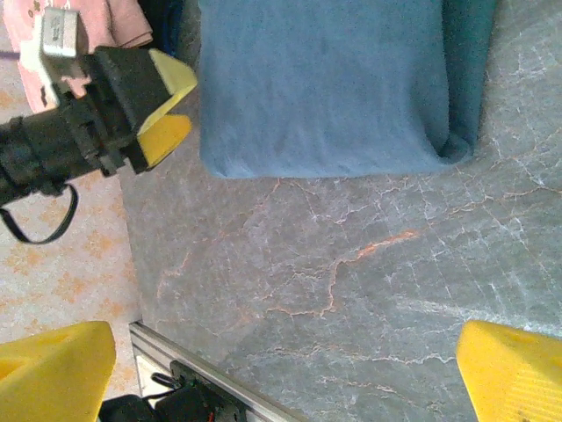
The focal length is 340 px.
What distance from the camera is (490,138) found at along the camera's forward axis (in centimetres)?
18.7

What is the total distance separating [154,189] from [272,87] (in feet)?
1.070

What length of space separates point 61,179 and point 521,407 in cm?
30.7

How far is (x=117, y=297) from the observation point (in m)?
0.715

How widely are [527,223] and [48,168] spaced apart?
0.318 metres

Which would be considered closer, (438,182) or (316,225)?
(438,182)

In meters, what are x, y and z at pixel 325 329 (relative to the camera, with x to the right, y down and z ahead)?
(0.036, 0.107, 0.302)

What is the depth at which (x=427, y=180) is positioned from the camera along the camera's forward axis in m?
0.216

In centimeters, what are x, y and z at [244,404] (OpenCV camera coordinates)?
(-5.0, 24.6, 42.6)

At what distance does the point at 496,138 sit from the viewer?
0.606 ft

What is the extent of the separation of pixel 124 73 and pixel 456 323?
278 millimetres

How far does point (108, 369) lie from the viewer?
9.2 cm

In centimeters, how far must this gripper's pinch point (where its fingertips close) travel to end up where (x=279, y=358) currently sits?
29.0

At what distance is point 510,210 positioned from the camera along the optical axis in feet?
0.607

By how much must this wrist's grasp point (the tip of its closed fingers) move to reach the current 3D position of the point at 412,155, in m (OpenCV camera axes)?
(0.073, -0.066, 0.104)

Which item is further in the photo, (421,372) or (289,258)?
(289,258)

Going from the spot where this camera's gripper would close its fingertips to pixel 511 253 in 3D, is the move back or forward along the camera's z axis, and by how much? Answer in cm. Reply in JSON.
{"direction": "forward", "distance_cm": 9.4}

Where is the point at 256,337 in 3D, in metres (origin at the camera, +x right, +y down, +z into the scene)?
(-0.031, 0.144, 0.383)

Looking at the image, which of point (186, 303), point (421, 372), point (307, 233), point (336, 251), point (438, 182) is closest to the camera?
point (438, 182)

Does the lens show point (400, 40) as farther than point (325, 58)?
No

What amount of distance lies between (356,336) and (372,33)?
221 mm

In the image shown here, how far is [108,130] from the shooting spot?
251mm

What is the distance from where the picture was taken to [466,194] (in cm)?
20.0

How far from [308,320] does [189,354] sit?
0.294m

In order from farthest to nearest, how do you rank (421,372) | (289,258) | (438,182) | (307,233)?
(289,258) > (307,233) > (421,372) > (438,182)

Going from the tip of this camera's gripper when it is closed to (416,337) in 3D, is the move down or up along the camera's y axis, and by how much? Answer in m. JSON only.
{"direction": "down", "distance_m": 0.055}

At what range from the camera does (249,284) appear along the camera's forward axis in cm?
37.6
